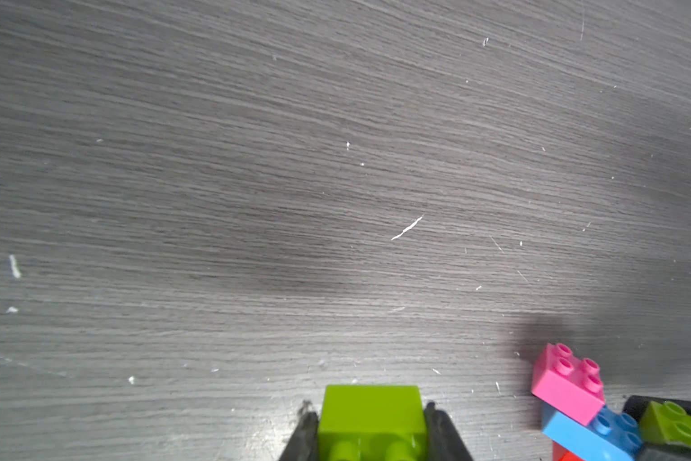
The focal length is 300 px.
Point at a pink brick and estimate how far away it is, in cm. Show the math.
Position in the image: (565, 383)
Edge pixels: (555, 407), (584, 358)
Size in pixels = √((584 − 555)² + (407 − 358)²) = 57 px
Physical size ≈ 3.5 cm
Distance from the camera = focal length × physical size ÷ size in pixels = 300 × 3.5 ÷ 57 = 18.4 cm
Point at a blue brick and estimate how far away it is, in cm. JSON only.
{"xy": [608, 443], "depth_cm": 16.6}
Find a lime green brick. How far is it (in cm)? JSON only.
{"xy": [374, 424], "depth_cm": 8.3}
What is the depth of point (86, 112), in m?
0.138
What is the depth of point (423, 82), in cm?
18.2
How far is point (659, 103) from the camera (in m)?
0.236
